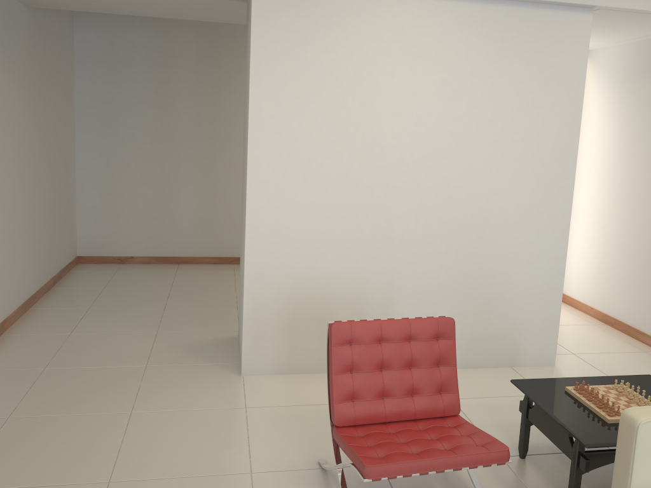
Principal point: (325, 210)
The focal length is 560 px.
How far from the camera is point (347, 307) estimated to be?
413 centimetres

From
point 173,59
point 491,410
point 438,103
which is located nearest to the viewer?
point 491,410

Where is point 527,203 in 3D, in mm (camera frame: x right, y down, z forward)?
(1531, -54, 4268)

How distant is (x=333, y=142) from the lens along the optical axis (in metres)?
3.94

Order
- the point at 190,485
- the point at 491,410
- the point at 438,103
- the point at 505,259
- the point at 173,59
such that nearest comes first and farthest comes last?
the point at 190,485, the point at 491,410, the point at 438,103, the point at 505,259, the point at 173,59

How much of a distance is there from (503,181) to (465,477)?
2130 mm

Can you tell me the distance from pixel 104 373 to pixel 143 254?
3.33m

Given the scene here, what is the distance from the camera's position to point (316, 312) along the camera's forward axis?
409 cm

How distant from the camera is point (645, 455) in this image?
2162 mm

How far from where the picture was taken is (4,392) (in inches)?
144

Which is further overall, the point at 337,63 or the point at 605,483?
the point at 337,63

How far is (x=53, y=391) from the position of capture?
3690 mm

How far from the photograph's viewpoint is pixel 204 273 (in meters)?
6.86

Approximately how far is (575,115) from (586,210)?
2.10m

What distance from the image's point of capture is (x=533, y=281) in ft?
14.3

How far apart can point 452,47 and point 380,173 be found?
102 cm

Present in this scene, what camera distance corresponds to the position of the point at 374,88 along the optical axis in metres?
3.93

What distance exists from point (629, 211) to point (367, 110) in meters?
3.05

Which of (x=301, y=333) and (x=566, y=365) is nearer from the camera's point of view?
(x=301, y=333)

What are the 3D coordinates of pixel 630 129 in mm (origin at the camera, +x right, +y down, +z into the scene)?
(2912, -771, 5364)

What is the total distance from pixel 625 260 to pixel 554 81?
224cm

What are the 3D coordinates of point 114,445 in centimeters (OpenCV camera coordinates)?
(-117, 130, 311)

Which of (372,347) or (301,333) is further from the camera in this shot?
(301,333)
